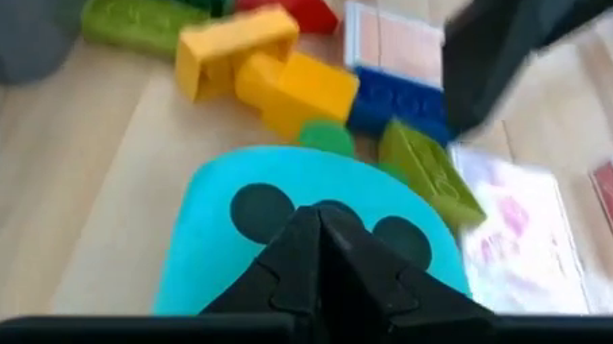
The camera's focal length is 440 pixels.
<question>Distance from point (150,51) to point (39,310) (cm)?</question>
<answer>12.6</answer>
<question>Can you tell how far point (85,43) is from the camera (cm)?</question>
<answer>20.0</answer>
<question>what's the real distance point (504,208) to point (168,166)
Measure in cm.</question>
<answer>16.5</answer>
